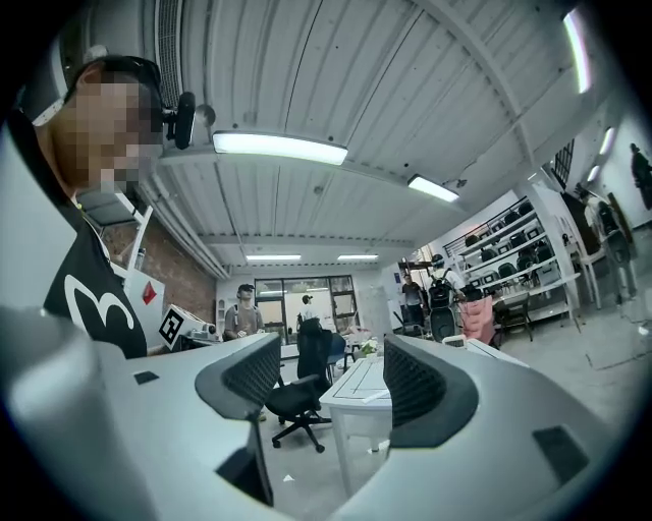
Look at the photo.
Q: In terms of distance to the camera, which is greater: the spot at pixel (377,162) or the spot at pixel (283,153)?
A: The spot at pixel (377,162)
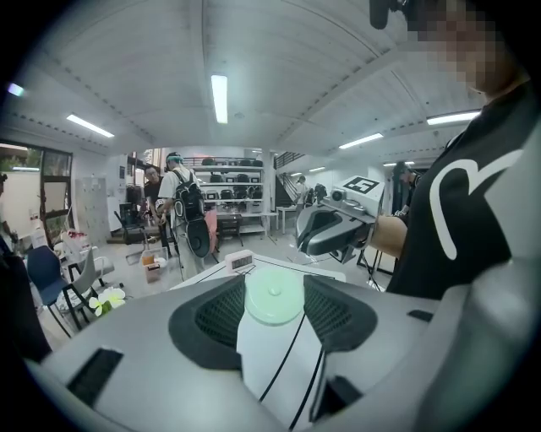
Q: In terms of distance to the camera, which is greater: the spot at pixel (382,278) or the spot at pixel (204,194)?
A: The spot at pixel (204,194)
